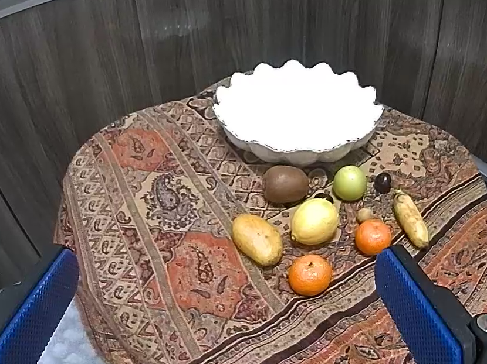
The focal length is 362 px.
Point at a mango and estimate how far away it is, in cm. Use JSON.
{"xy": [257, 241], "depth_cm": 40.9}
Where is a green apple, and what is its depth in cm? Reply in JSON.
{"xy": [350, 183], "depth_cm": 47.1}
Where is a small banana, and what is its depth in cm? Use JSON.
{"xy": [410, 218], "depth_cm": 41.8}
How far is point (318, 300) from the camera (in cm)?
36.0
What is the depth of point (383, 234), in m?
0.39
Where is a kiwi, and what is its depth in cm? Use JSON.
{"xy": [285, 183], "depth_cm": 47.4}
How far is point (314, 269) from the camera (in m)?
0.36
